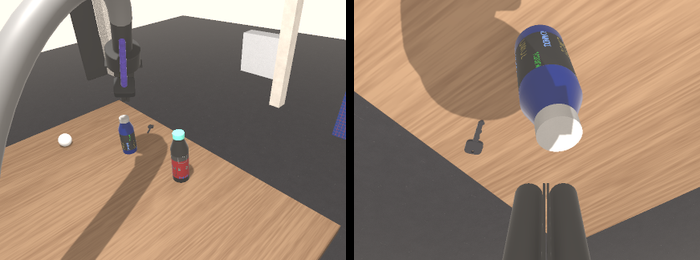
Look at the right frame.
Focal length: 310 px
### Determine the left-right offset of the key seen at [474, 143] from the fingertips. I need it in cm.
My estimate is 8 cm left.

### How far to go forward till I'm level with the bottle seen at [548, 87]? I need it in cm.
Approx. 9 cm.

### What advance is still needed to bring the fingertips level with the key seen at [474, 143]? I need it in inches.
9 in from the fingertips.

